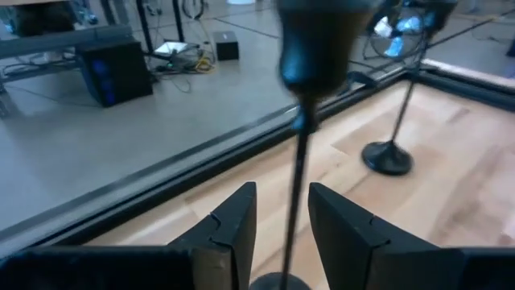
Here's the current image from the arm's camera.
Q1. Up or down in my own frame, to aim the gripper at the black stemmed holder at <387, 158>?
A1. In the gripper's own frame, pointing straight at the black stemmed holder at <387, 158> requires the gripper to move down.

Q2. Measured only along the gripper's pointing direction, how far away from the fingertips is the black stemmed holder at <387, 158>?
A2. The black stemmed holder at <387, 158> is 238 mm ahead.

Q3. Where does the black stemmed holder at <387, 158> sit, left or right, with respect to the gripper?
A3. My answer: right.

